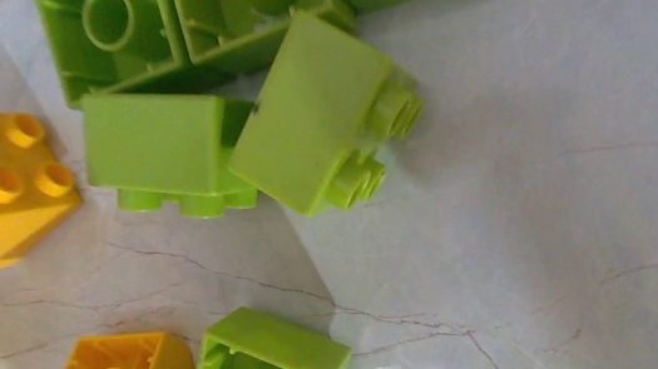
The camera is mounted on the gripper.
Question: 1 centimetre: is the lime green studded brick at pixel [334, 100] wider than that?
Answer: yes

Question: Quick one: depth of the lime green studded brick at pixel [334, 100]? Answer in centimeters. Use a full sentence.
Answer: Seen from the camera, the lime green studded brick at pixel [334, 100] lies at a depth of 8.5 centimetres.

